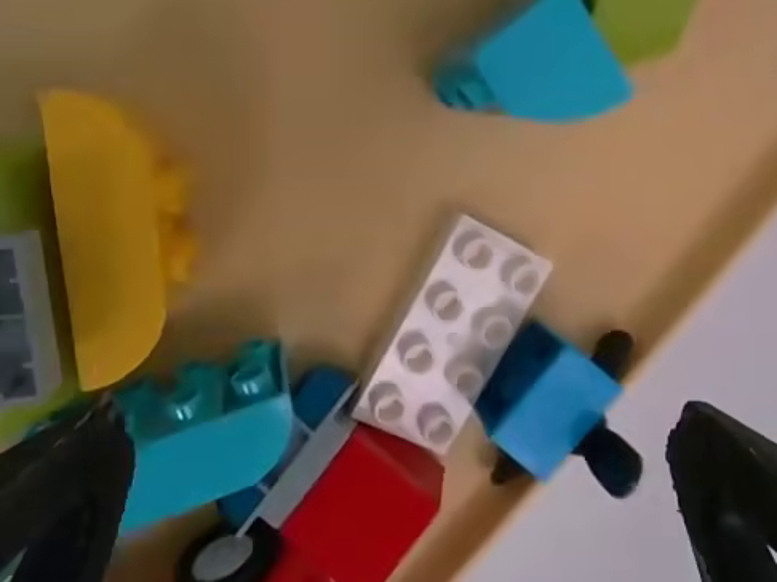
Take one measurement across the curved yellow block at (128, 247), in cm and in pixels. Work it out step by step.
Physical size: about 5.5 cm
Opposite edges: (107, 101), (144, 359)
Apparent size = sqrt((144 - 107)^2 + (359 - 101)^2) = 261 px
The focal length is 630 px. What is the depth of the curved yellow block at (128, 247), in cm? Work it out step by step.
Distance from the camera = focal length * physical size / apparent size = 630 * 5.5 / 261 = 13.3 cm
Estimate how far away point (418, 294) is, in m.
0.173
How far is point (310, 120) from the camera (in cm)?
16.6
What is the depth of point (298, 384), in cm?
17.4
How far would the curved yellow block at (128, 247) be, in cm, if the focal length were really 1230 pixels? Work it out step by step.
Distance from the camera = focal length * physical size / apparent size = 1230 * 5.5 / 261 = 25.9 cm
